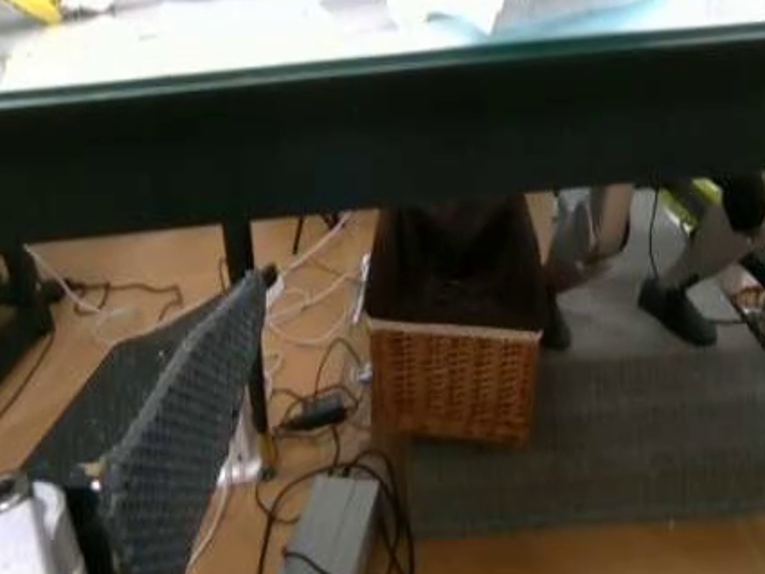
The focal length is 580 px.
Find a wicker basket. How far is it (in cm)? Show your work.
Position in the image: (449, 380)
Opposite edges: (376, 375), (533, 389)
Apparent size = sqrt((533 - 376)^2 + (389 - 375)^2) = 158 px
True size ≈ 28.7 cm
Distance = focal length * true size / apparent size = 580 * 28.7 / 158 = 105.4 cm
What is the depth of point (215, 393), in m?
0.097
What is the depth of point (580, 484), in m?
1.068
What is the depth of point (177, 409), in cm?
8.5
